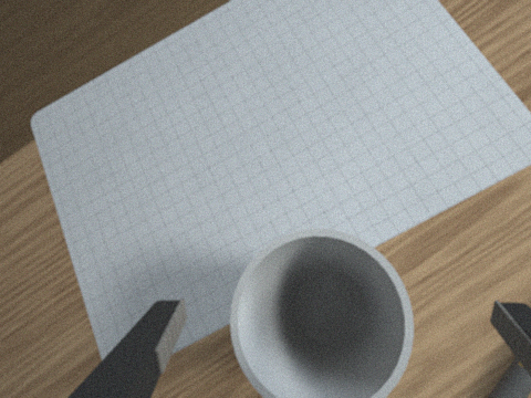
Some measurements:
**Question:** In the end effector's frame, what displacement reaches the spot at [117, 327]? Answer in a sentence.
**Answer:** It's 5 inches left, 4 inches down and 4 inches forward.

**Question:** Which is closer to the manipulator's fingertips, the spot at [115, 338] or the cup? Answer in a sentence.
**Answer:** The cup is the closer one.

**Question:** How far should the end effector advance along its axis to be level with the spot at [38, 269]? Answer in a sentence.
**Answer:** The spot at [38, 269] is 5 inches ahead.

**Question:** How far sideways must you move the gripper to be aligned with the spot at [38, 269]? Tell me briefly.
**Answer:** 8 inches left, approximately.

